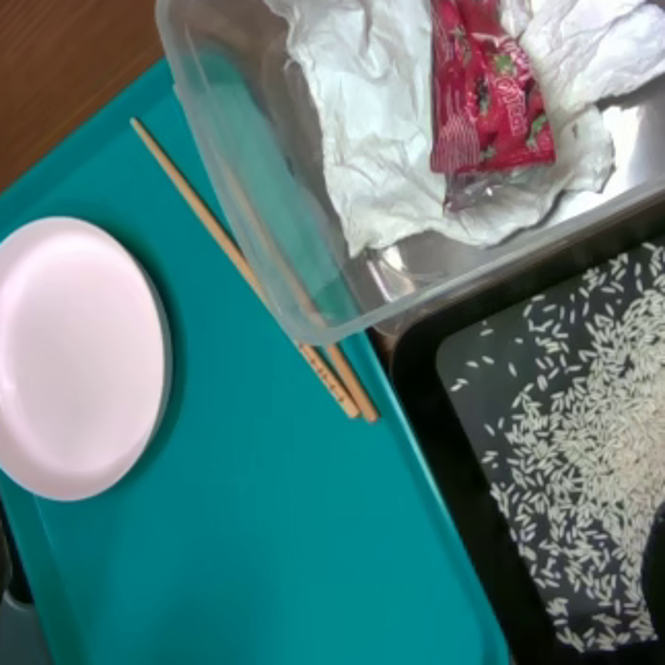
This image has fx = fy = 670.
TCP to the red wrapper @ column 480, row 66, side/vertical/depth components? I need it in centimetres.
=> 6.9 cm right, 3.9 cm up and 23.9 cm forward
left or right of the jaws: the rice grains @ column 657, row 418
=> right
In the end effector frame, what up/down move lines me up with the crumpled napkin @ column 348, row 91? I need it in centimetres.
=> 2.0 cm up
For the next grasp on the crumpled napkin @ column 348, row 91, shift left or shift right?
=> right
Determine if the end effector, advanced 62 cm along its pointing direction, would still be short of the crumpled napkin @ column 348, row 91.
=> no
